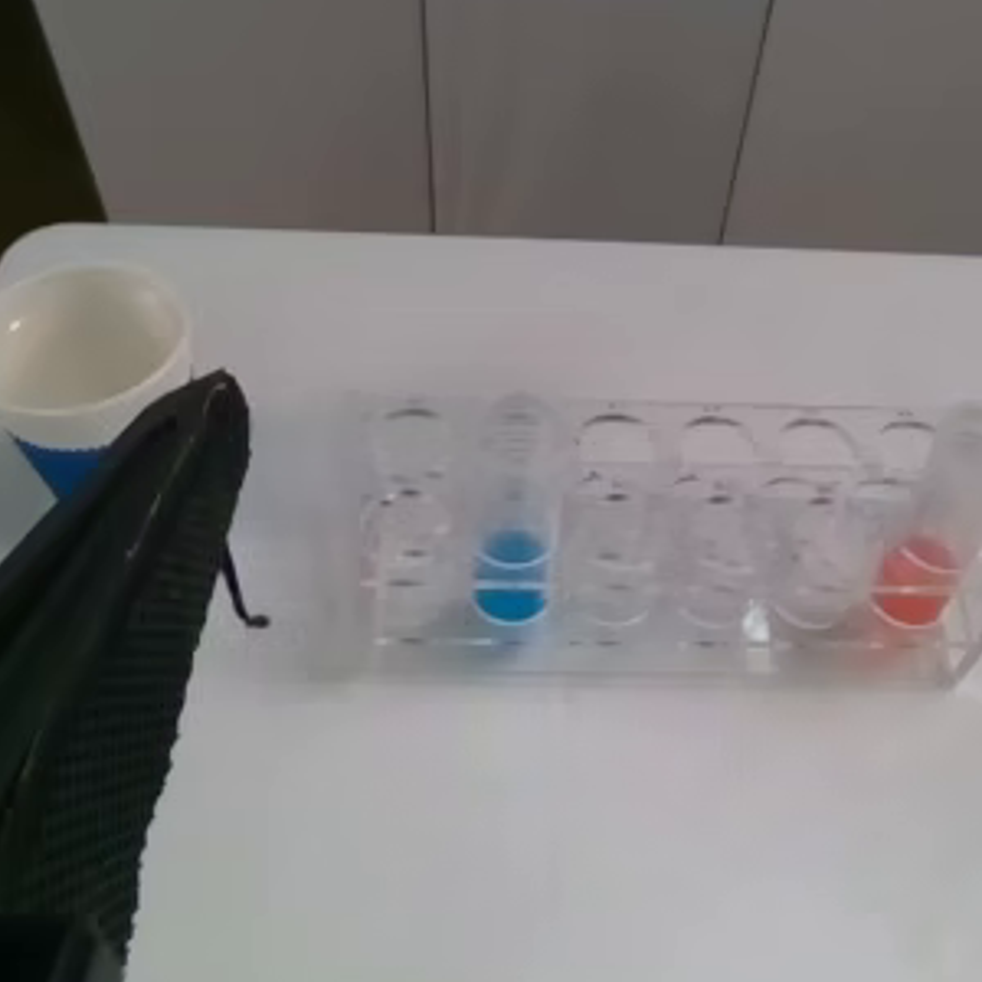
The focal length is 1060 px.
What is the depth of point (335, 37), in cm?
121.1
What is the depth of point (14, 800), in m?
0.07
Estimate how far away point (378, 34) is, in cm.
122.1
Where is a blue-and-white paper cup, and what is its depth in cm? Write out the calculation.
Pixel: (80, 338)
Endpoints: (1, 424), (151, 278)
Size in the image = √((151 - 1)² + (424 - 278)²) = 209 px
Physical size ≈ 7.6 cm
Depth = focal length × physical size / size in the image = 1060 × 7.6 / 209 = 38.5 cm
